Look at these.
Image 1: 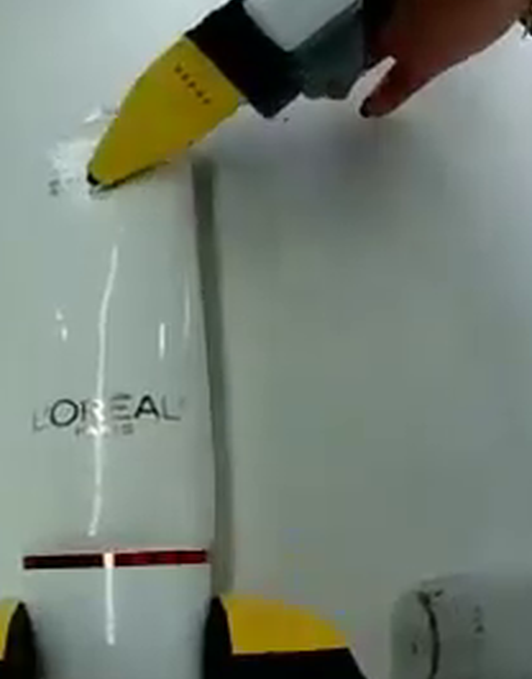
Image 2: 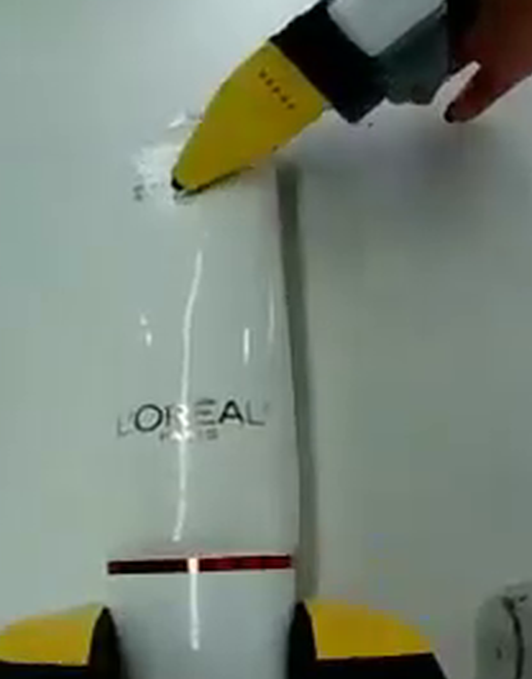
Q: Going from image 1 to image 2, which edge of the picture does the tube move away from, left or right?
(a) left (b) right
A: (a)
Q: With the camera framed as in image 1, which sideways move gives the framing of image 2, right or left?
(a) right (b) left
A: (b)
